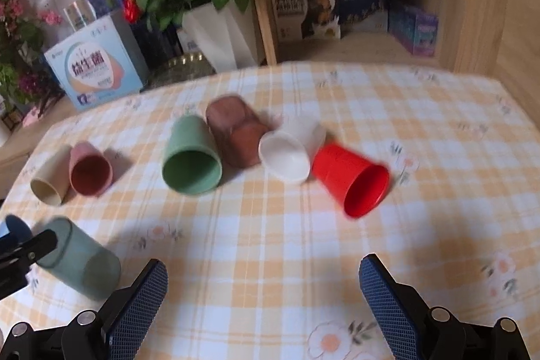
Prompt: Quick check: how far is the red cup at 352,179 from the white cup at 287,150?
Response: About 9.8 centimeters.

Prompt: How wide do my fingers need to spread to hold the white cup at 287,150?
Response: About 6.0 centimeters.

Prompt: For this photo, is the red cup at 352,179 or the white cup at 287,150 closer to the camera?
Response: The red cup.

